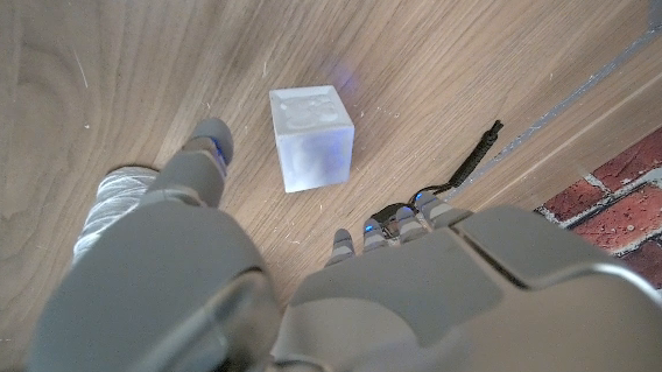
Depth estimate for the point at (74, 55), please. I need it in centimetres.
15.3 cm

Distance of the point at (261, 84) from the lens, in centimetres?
19.2 cm

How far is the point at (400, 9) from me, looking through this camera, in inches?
7.1 in

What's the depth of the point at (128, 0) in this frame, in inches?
5.6 in

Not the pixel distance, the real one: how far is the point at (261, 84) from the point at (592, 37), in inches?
12.3 in

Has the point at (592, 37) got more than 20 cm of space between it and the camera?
yep

